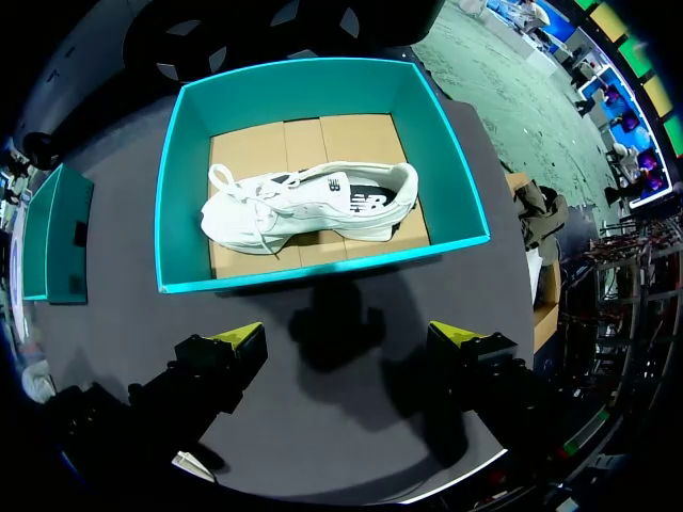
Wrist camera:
<question>How far does point <514, 214> lie from the point of view of this shot?
A) 0.414 meters B) 0.621 meters C) 0.277 meters</question>
<answer>A</answer>
<question>How far does point <506, 289> lie from the point of view of this shot?
A) 0.376 meters B) 0.608 meters</question>
<answer>A</answer>
<question>How far does point <270, 337> lie from the point of view of this shot?
A) 0.087 meters B) 0.046 meters C) 0.162 meters D) 0.303 meters</question>
<answer>D</answer>
